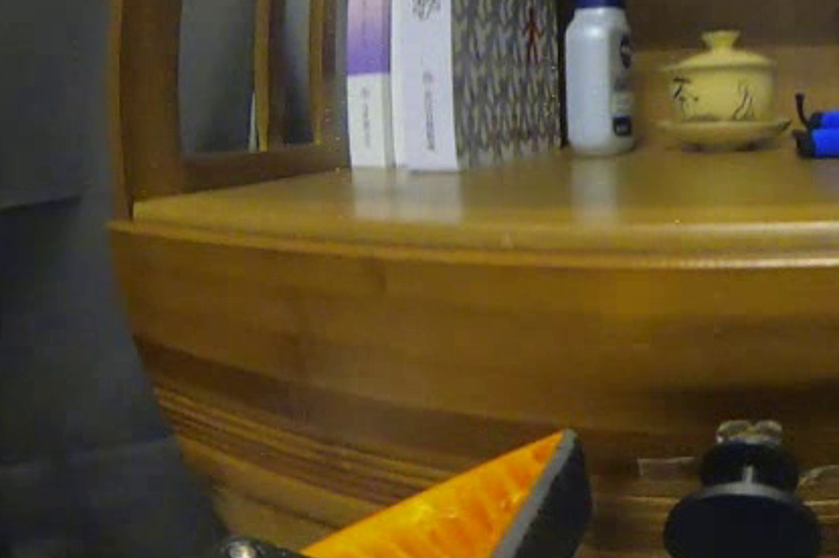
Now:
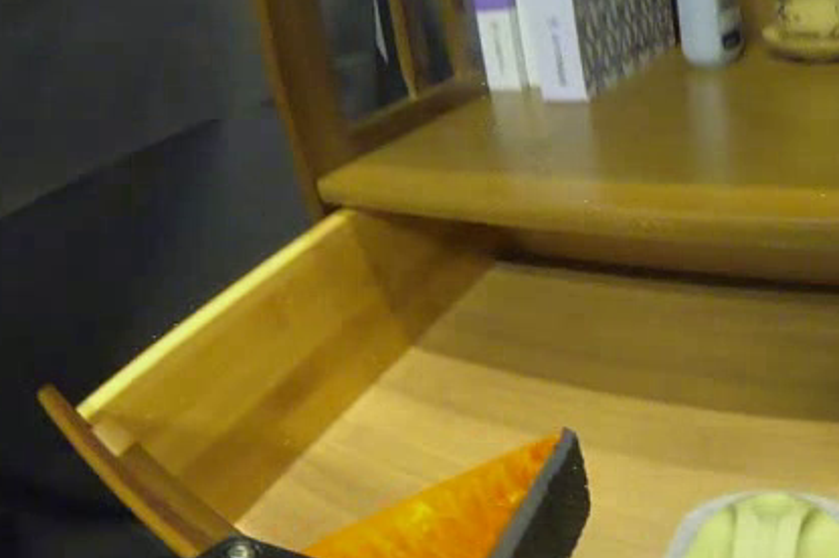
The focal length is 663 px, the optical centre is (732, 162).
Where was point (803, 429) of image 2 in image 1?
hidden
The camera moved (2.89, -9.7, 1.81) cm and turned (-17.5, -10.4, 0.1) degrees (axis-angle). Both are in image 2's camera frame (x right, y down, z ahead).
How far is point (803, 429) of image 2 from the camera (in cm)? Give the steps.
Match in image 1: hidden, so can't triangulate
Depth by eye ~ 26.7 cm
